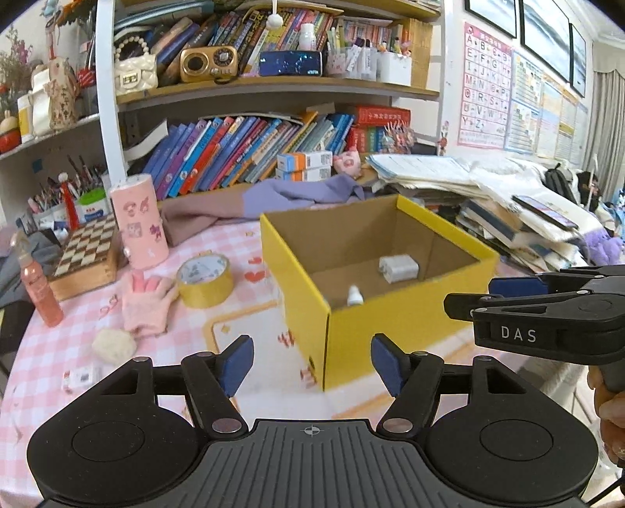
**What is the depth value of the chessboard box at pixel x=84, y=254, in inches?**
approx. 17.6 in

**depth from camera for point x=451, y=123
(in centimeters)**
approx. 120.0 cm

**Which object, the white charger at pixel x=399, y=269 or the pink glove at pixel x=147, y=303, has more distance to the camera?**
the white charger

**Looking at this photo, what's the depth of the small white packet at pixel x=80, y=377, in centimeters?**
approx. 26.2 cm

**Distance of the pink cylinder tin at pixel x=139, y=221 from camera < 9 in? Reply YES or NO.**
NO

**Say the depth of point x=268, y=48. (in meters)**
approx. 0.591 m

